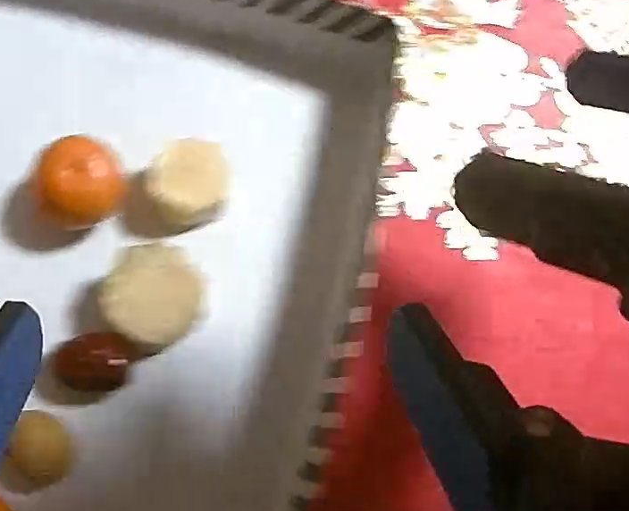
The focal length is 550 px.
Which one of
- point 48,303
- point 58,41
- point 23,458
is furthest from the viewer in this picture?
point 58,41

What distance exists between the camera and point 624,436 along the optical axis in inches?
8.71

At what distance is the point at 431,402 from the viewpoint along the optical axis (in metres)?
0.101

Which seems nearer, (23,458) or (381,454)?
(23,458)

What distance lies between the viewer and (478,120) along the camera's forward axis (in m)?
0.246

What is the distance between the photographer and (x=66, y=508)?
161mm

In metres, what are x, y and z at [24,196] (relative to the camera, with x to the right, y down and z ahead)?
(-0.108, -0.020, 0.185)

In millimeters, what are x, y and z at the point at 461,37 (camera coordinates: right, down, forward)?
(79, -108, 259)

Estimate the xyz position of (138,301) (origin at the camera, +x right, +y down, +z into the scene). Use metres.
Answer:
(-0.055, 0.016, 0.167)

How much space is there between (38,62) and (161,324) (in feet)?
0.417

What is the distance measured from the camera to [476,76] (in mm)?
254

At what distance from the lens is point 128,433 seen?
0.173 metres

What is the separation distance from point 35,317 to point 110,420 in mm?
76

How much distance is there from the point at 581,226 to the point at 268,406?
12.5 cm

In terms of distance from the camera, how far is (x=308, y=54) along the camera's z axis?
0.729ft

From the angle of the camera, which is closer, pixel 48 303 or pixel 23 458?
pixel 23 458

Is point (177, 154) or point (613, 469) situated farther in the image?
point (177, 154)

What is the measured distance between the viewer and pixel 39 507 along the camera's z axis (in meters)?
0.158

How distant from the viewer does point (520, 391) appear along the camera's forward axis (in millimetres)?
214

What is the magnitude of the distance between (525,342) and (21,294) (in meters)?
0.200

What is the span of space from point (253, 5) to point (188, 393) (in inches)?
5.99

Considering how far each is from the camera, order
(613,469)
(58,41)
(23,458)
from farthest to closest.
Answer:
(58,41)
(23,458)
(613,469)

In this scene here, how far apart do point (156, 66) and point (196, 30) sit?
0.078 feet
